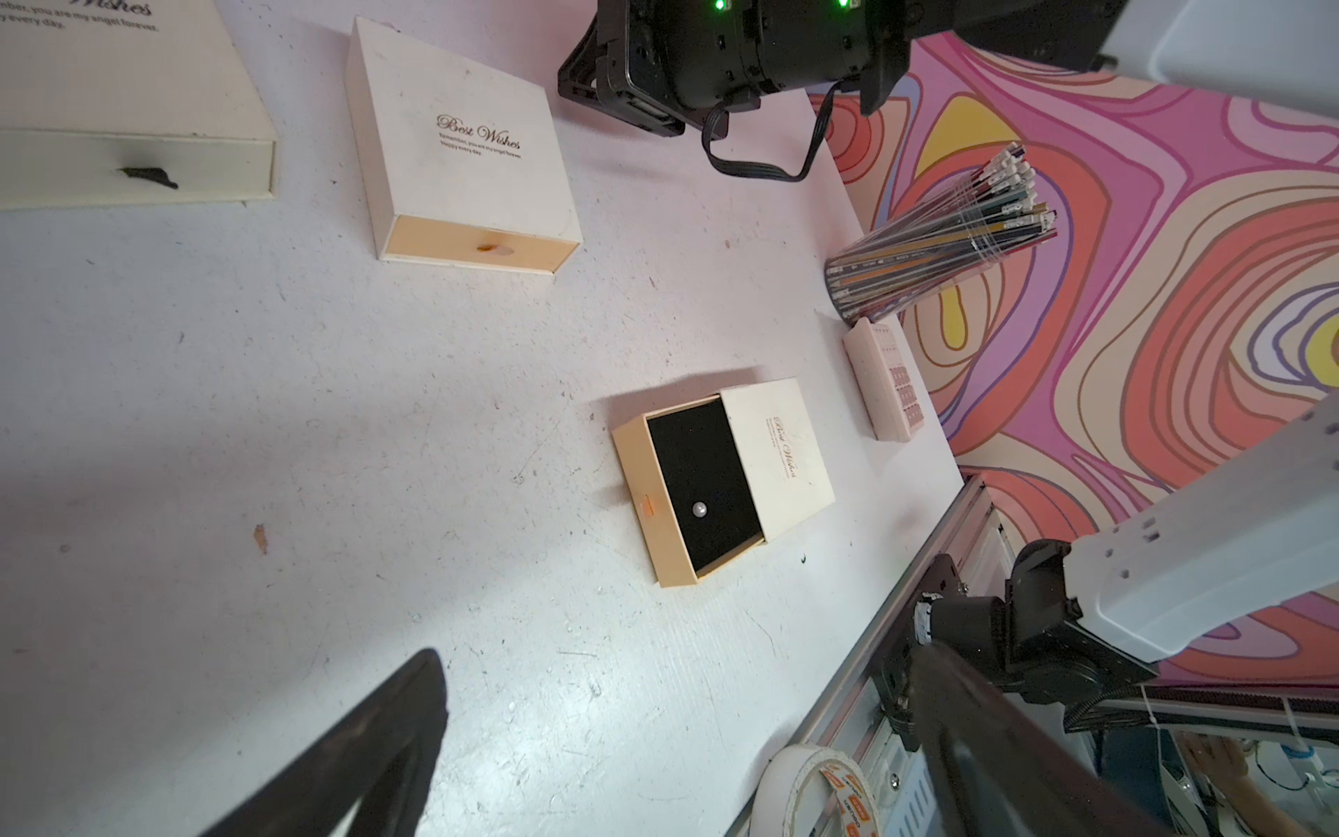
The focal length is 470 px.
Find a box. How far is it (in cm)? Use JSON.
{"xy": [722, 460], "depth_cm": 28.2}
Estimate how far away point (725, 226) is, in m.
0.411
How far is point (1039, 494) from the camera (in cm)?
60.8
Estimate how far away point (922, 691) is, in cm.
9.0
